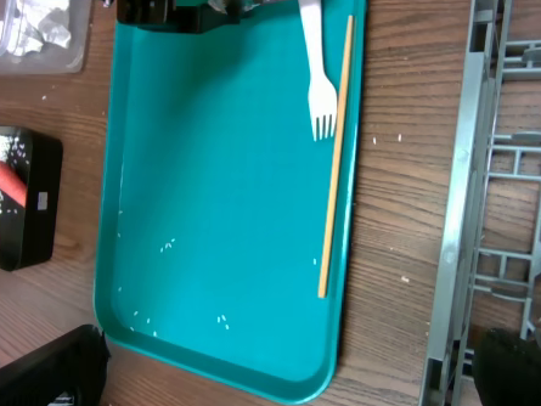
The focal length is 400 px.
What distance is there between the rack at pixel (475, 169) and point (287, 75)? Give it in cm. I'd say 21cm.
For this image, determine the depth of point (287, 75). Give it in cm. Estimated at 36cm.
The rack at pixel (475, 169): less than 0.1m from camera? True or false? false
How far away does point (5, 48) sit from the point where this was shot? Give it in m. Its depth is about 0.45m.
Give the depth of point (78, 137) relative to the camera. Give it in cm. 52cm or so.
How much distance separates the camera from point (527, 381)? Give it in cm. 7cm from the camera.
